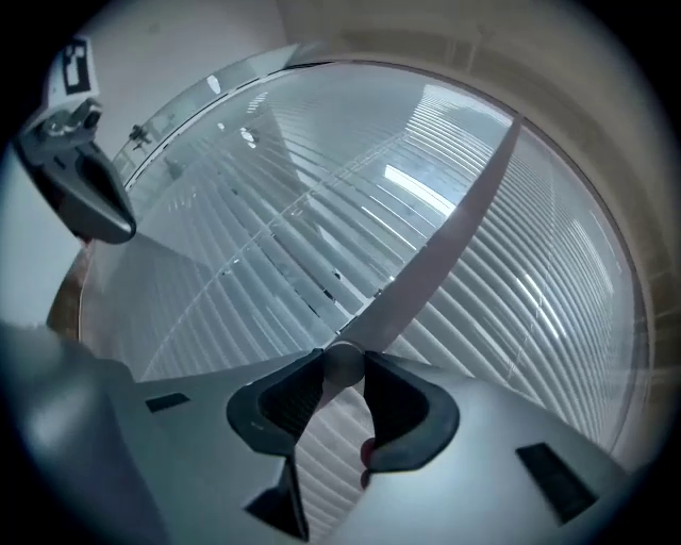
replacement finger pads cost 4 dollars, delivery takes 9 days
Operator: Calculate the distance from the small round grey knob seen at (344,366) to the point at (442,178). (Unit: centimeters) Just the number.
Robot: 23.5
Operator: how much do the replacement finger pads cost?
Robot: 4 dollars
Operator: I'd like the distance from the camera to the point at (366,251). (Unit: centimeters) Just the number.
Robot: 14.6
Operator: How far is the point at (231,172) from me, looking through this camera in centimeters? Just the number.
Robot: 22.0
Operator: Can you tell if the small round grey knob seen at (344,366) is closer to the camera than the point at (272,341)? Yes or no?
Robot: yes
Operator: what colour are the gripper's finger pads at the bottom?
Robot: black
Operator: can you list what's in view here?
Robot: a gripper with two fingers, a small round grey piece between them, a big shiny surface with curved stripes, a long tapered strip, and a dark pointed device at the upper left.
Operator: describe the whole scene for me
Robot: it's a fisheye view looking past a gripper toward a large, shiny, rounded surface covered in curved pale stripes. a long tapered strip runs diagonally across it toward the upper right, and another dark, pointed device pokes in from the upper left. the corners of the picture are dark and the background is plain and pale.
